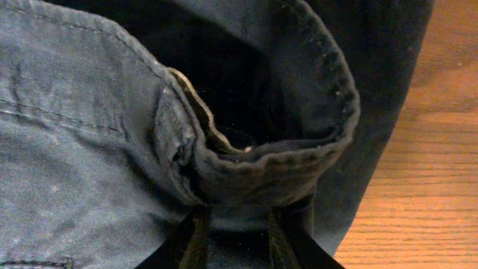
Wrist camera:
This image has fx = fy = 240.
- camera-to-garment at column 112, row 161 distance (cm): 11.3
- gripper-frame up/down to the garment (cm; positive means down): -1.2
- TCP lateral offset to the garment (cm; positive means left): +5.8
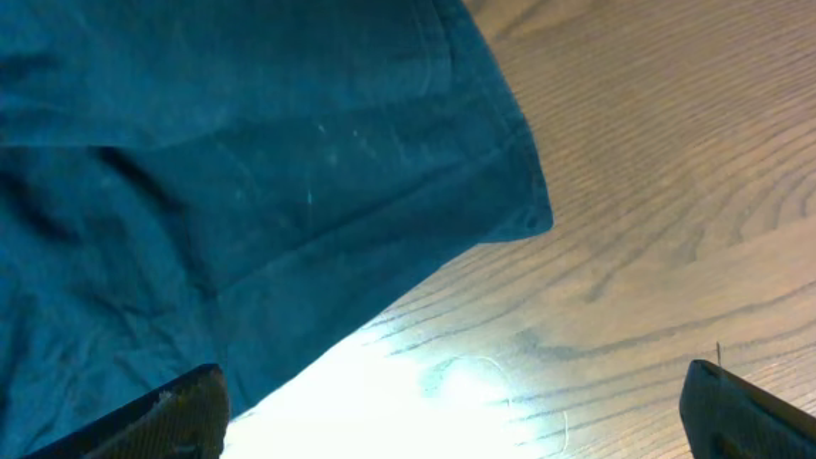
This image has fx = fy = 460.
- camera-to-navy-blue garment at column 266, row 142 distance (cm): 28.0
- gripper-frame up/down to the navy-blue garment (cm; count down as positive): -0.4
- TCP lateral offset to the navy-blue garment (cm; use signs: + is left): +11.4
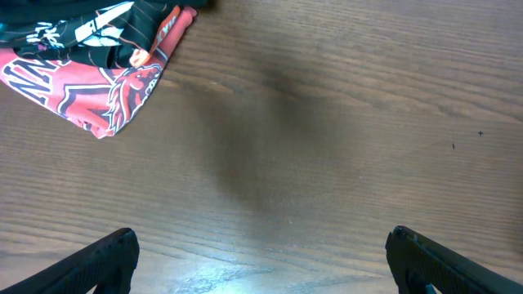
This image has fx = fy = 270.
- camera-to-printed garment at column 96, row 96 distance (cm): 26.9
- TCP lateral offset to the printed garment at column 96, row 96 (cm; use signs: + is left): +17.0
